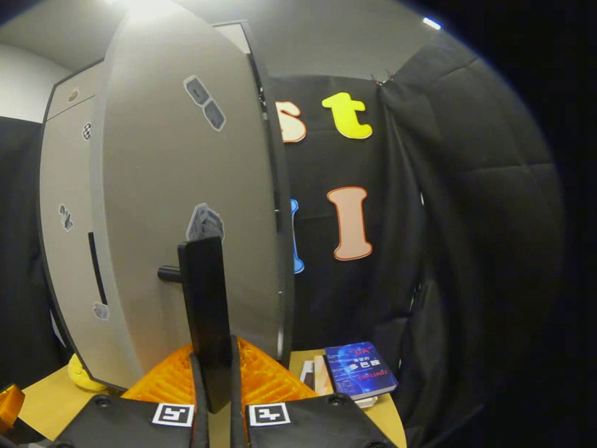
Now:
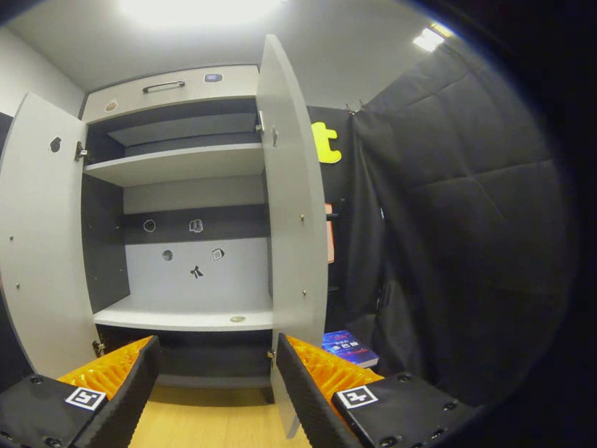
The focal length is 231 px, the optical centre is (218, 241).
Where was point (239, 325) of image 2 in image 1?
hidden
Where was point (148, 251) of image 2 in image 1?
hidden
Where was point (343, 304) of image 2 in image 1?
[371, 306]
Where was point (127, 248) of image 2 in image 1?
hidden
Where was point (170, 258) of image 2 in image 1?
hidden
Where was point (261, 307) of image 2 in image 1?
hidden
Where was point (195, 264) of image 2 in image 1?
hidden
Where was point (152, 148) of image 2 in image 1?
hidden
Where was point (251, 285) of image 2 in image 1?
hidden
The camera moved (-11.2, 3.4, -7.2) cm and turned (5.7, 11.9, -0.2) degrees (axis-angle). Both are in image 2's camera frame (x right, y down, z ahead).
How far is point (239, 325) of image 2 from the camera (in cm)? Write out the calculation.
Match in image 1: hidden, so can't triangulate
Estimated depth ≈ 48.7 cm
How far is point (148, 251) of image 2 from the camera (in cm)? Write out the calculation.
Match in image 1: hidden, so can't triangulate
Estimated depth ≈ 72.7 cm
